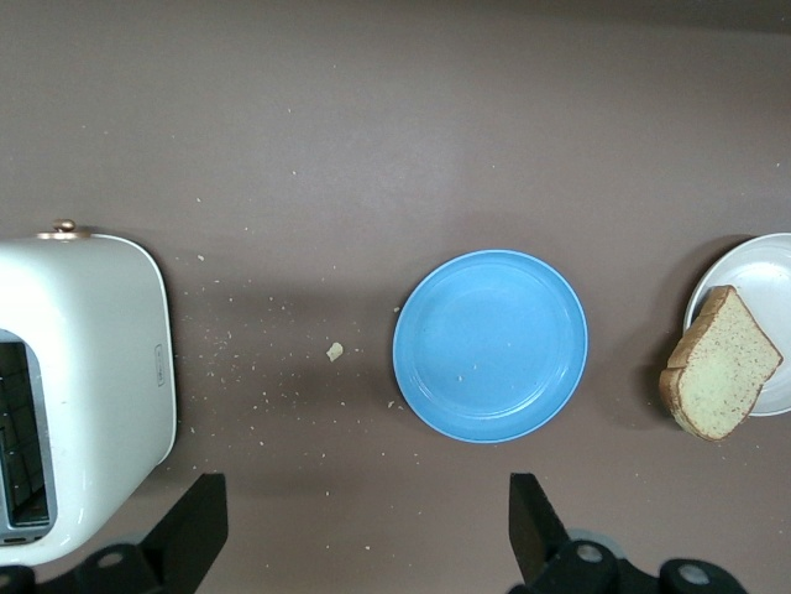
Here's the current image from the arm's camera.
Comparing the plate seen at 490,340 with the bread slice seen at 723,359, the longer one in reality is the plate.
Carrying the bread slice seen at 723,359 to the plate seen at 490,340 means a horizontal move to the left in the frame.
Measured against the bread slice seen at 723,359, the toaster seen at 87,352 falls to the left in the image.
